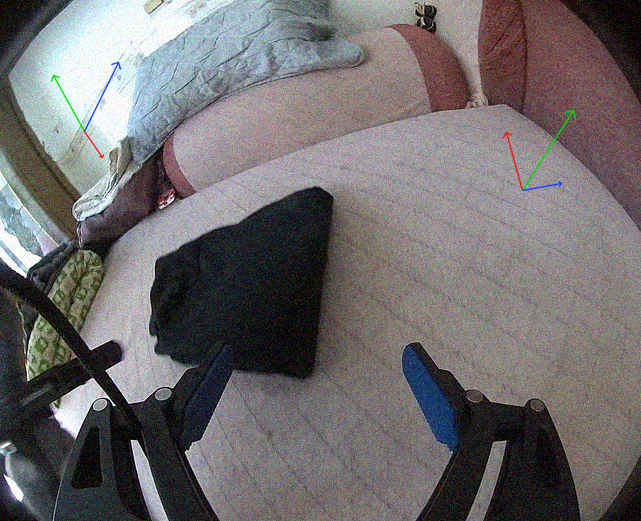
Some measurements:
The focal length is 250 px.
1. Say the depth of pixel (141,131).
46.6 cm
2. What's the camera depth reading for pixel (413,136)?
32.9 cm
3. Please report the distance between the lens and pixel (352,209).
27.1 cm
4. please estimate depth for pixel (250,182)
43.2 cm
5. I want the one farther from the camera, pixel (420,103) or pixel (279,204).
pixel (420,103)
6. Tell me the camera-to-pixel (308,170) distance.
37.3 cm
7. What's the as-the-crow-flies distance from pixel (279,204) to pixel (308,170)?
14.2 cm
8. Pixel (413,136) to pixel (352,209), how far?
19.7 cm
